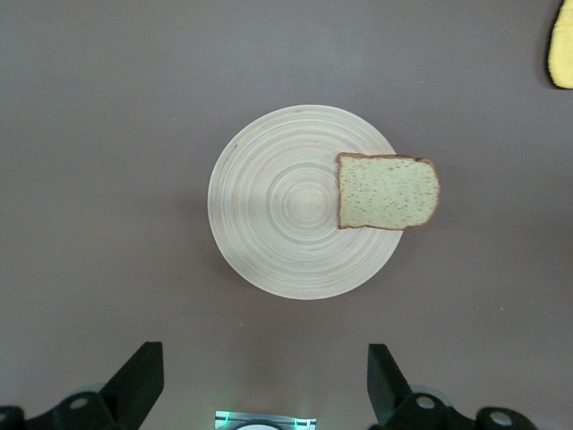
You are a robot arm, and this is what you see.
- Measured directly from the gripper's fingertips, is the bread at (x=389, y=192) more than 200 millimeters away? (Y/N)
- Y.
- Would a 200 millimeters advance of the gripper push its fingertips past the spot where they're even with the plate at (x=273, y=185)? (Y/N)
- N.
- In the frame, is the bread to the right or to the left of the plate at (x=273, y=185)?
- Right.
